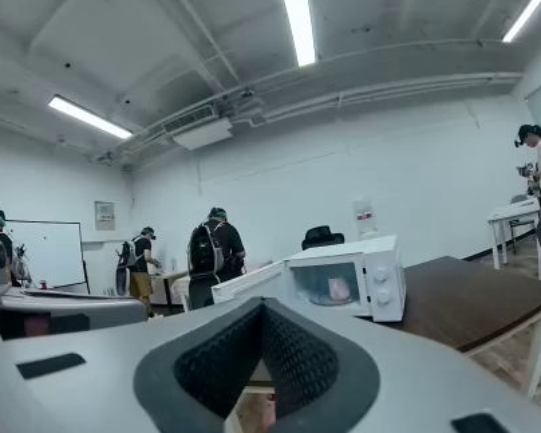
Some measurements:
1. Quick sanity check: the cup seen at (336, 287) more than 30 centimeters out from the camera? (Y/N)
Y
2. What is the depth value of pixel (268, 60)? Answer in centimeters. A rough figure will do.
I'd say 253 centimeters.
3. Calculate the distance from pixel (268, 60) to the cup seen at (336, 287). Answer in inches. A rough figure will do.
Straight line: 124 inches.
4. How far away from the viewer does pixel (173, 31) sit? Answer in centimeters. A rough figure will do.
Its depth is about 151 centimeters.
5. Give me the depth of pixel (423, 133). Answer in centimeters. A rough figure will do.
I'd say 258 centimeters.
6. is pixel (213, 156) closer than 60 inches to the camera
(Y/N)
N
